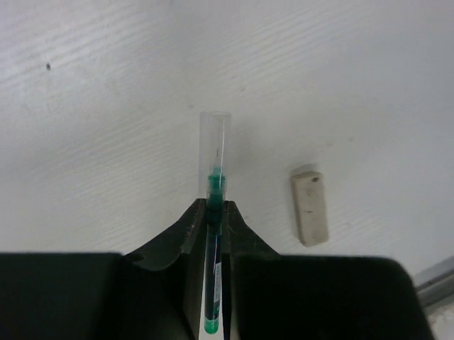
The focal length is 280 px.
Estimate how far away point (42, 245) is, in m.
0.178
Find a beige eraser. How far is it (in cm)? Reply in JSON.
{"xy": [309, 207], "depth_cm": 19.5}
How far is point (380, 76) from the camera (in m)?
0.191
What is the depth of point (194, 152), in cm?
18.1
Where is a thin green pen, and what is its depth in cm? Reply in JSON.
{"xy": [213, 241], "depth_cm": 14.7}
